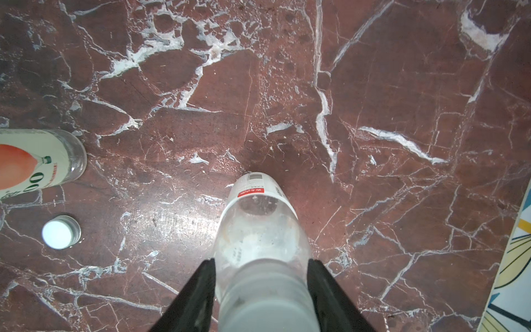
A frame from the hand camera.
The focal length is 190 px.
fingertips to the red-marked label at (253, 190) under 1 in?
Nope
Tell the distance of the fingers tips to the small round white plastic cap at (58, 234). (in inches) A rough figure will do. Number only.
12
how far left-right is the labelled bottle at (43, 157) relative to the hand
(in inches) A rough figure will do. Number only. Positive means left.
9
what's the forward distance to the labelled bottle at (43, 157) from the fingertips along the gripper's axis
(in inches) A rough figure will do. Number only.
4
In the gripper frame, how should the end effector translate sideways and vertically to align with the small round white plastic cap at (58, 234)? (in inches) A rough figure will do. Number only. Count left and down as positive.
(11, 4)
